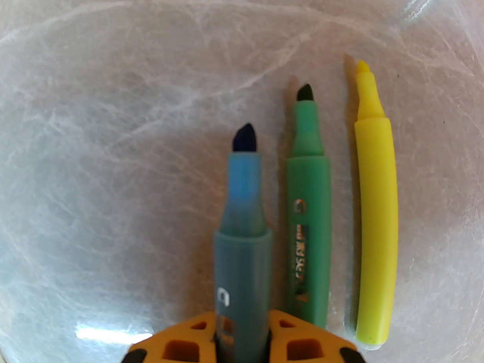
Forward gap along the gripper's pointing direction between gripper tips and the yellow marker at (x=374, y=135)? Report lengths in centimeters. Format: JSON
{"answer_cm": 2.8}
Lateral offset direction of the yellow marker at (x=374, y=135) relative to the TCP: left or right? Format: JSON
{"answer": "right"}
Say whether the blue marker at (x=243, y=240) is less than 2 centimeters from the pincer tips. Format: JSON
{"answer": false}
